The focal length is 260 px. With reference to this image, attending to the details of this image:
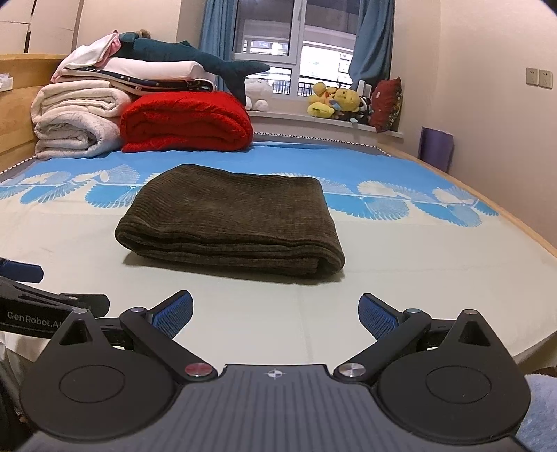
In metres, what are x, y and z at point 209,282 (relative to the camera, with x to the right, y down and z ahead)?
(-0.087, 0.061, 0.324)

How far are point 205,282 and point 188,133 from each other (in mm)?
863

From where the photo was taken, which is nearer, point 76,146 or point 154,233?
point 154,233

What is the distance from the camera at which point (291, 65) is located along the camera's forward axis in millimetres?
2069

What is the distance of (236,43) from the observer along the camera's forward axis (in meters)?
1.928

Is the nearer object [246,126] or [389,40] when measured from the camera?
[246,126]

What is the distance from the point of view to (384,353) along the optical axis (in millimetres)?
64

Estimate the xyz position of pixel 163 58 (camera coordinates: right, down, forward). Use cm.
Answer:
(-55.9, -86.8, 96.9)

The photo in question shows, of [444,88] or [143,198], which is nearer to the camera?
[143,198]

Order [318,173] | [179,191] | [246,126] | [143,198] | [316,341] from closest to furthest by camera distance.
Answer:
1. [316,341]
2. [143,198]
3. [179,191]
4. [318,173]
5. [246,126]

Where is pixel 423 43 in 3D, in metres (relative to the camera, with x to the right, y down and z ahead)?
(0.999, -1.304, 1.198)

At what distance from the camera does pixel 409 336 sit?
0.233ft

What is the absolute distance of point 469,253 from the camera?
0.446 metres

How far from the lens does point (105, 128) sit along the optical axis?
882mm

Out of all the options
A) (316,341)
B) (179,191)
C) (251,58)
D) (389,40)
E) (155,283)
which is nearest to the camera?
(316,341)

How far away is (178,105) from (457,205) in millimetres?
1099

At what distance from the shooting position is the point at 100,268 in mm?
318

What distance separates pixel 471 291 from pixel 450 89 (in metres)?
1.569

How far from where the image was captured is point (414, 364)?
2.15 inches

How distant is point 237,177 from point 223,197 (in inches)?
3.24

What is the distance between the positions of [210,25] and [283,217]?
211.0cm

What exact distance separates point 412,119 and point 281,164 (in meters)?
1.177

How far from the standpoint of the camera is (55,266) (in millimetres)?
300
